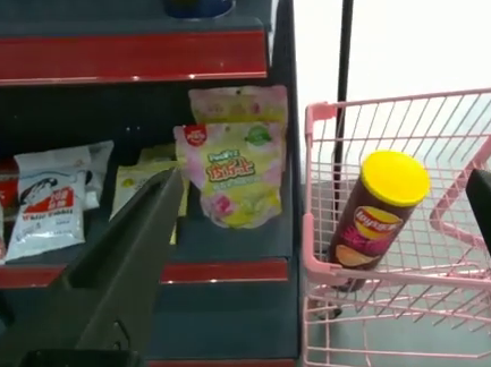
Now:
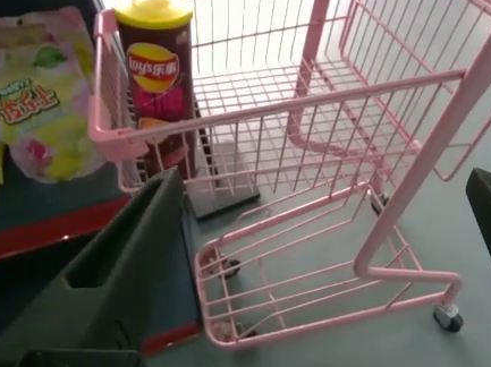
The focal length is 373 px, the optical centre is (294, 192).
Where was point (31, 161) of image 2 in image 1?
[215, 210]
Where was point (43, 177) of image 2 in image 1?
[219, 222]
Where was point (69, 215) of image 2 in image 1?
[233, 264]
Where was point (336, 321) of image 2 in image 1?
out of view
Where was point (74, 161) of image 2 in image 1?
[247, 217]
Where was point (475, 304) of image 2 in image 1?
out of view
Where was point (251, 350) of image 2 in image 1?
out of view
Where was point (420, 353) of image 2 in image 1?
out of view
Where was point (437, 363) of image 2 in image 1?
out of view
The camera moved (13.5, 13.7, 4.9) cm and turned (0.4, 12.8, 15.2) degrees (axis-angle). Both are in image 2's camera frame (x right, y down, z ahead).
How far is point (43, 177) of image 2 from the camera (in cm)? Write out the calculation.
Match in image 1: (219, 222)
Lens distortion: small
Corrected for the turn = (219, 222) rotated by (-0.4, -12.8, -15.2) degrees = (140, 258)
Disparity in x = 140 - 43 = 97 px
Pixels from centre = 140 - 294 = -154 px
Depth = (focal length * move right - pixels from centre * move ahead) / disparity = (373 * 13.5 - (-154) * 4.9) / 97 = (5035.5 - (-754.6)) / 97 = 5790.1 / 97 = 59.7 cm
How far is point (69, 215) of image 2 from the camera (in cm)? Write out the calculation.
Match in image 1: (233, 264)
Lens distortion: small
Corrected for the turn = (233, 264) rotated by (-0.4, -12.8, -15.2) degrees = (167, 297)
Disparity in x = 167 - 69 = 98 px
Pixels from centre = 167 - 294 = -127 px
Depth = (focal length * move right - pixels from centre * move ahead) / disparity = (373 * 13.5 - (-127) * 4.9) / 98 = (5035.5 - (-622.3)) / 98 = 5657.8 / 98 = 57.7 cm
